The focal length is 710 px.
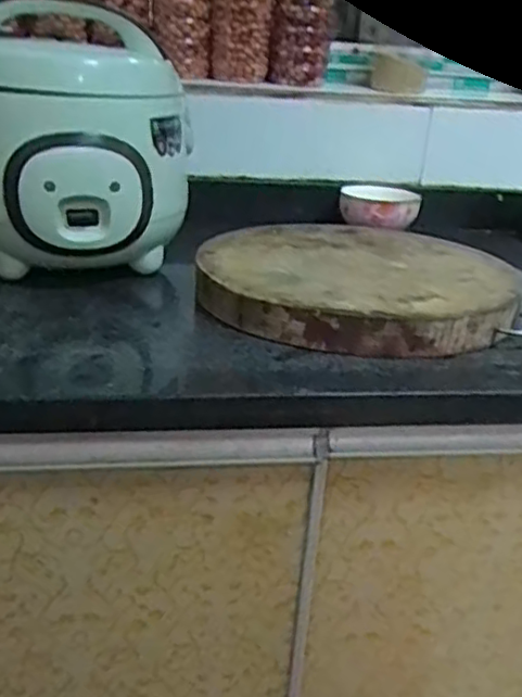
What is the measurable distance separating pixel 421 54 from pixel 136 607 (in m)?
0.84

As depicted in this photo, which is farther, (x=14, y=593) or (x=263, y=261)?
(x=263, y=261)

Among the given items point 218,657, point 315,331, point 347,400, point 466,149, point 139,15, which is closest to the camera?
point 347,400

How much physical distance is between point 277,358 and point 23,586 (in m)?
0.30

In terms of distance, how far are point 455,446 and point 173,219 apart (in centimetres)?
36.6

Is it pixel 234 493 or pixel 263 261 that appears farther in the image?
pixel 263 261

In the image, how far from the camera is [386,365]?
608 mm

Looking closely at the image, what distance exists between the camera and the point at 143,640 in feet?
2.17

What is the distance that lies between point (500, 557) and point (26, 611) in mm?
455

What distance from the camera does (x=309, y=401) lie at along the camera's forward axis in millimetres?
543

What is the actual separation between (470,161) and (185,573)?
733 mm

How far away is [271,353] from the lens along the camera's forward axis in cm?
60.9

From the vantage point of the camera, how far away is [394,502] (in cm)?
64.4

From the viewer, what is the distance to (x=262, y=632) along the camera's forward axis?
0.69m

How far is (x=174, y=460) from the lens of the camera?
1.905 ft

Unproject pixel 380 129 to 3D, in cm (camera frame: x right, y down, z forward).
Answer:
(16.5, -30.1, 100.5)

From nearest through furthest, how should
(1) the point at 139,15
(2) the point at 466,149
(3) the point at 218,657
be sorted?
(3) the point at 218,657 → (1) the point at 139,15 → (2) the point at 466,149

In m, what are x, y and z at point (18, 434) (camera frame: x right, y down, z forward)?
(-0.186, 0.066, 0.542)

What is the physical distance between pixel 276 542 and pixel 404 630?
19.0 cm

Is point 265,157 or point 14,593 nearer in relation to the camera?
point 14,593

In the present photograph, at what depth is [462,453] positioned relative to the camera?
632 millimetres

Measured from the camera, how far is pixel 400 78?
40.80 inches

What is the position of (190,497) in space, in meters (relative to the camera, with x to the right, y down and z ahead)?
(-0.061, 0.128, 0.604)
